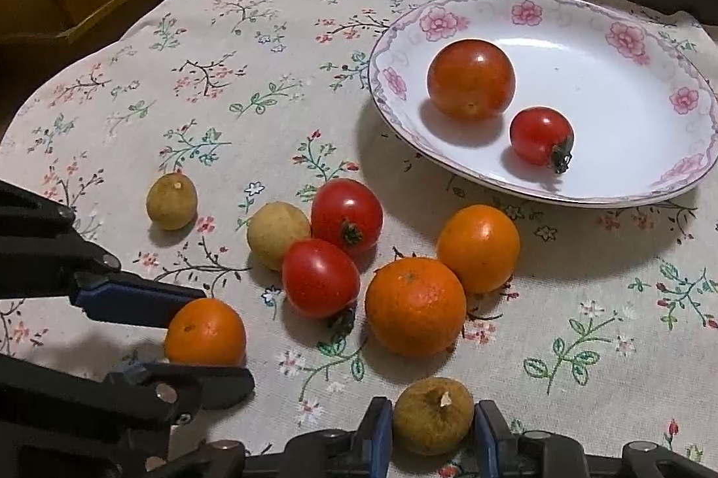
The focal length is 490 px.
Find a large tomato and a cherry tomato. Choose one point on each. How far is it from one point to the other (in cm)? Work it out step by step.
Large tomato: at (319, 273), depth ≈ 17.1 cm
Cherry tomato: at (347, 210), depth ≈ 18.2 cm
Gap across the image ≈ 2.6 cm
Depth gap = 18.2 - 17.1 = 1.1 cm
Straight-line distance = √(gap across the image² + depth gap²) = √(2.6² + 1.1²) = 2.8 cm
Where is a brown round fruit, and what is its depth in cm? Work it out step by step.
Pixel: (434, 409)
Edge pixels: (432, 377), (432, 454)
Apparent size = 454 - 377 = 77 px
Real size ≈ 2.3 cm
Distance from the camera = focal length × real size / apparent size = 490 × 2.3 / 77 = 14.6 cm
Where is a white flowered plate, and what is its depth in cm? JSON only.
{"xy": [642, 110], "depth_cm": 23.9}
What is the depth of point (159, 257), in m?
0.203
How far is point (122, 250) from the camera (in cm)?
20.4
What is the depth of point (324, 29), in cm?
28.9
